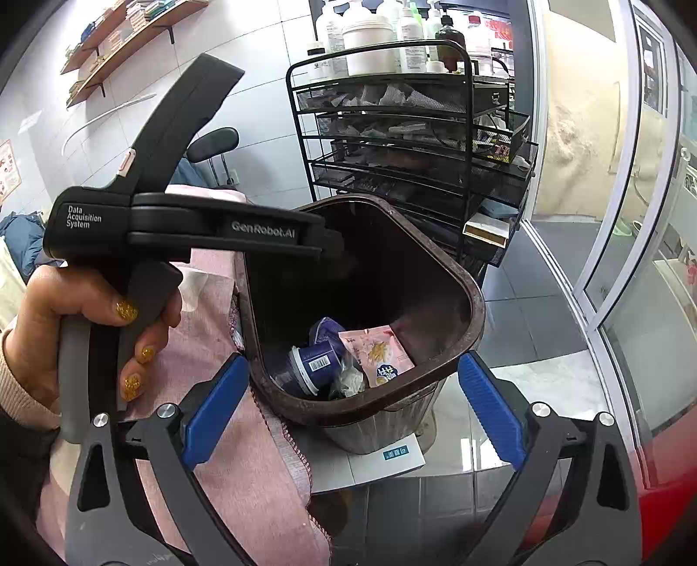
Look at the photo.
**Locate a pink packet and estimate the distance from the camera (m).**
(377, 354), 0.43 m

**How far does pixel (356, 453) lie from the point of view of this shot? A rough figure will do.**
0.38 m.

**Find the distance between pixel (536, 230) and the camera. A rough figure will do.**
1.26 m.

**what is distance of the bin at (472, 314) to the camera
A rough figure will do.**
0.21 m.

